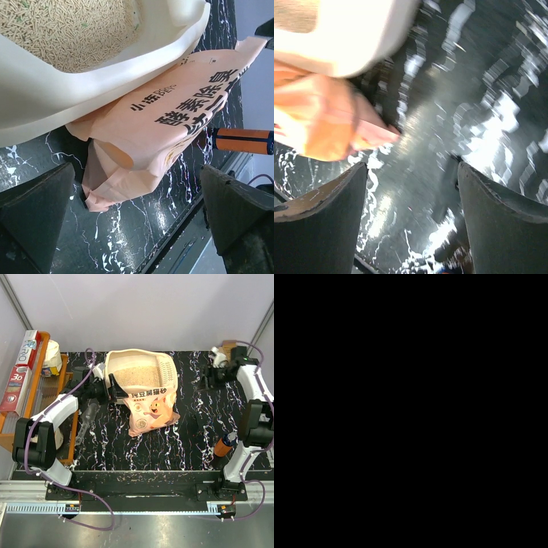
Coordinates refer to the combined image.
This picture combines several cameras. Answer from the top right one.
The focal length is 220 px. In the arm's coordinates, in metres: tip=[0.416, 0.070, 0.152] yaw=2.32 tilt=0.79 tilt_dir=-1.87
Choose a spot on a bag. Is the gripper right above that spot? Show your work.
Bag: at (305, 113)
Spot straight below the gripper: (465, 134)
Error right in the picture ≈ -0.145 m
Error up in the picture ≈ 0.029 m
Picture right, in the arm's axes = (cos(yaw), sin(yaw)) = (cos(2.32), sin(2.32)) = (-0.681, 0.732)
Picture up, in the arm's axes = (-sin(yaw), cos(yaw)) = (-0.732, -0.681)
Move = error right × picture right + error up × picture up = -0.145 × (-0.681, 0.732) + 0.029 × (-0.732, -0.681) = (0.078, -0.126) m
Target = tip + move = (0.416, 0.070) + (0.078, -0.126) = (0.494, -0.056) m
Length of the move = √(0.078² + (-0.126)²) = 0.148 m
Lined up (within 0.02 m)? 0.148 ≥ 0.02, so no
